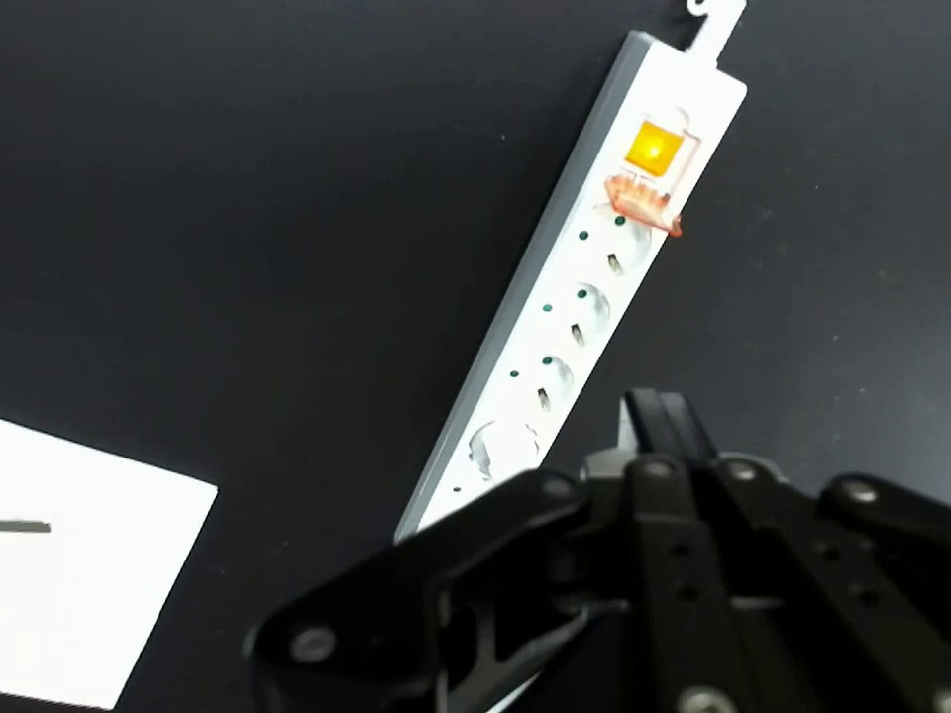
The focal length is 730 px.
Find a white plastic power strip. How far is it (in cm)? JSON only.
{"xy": [667, 105], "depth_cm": 31.7}
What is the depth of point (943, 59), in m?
0.36
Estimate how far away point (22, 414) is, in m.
0.38
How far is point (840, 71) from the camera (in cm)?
35.5
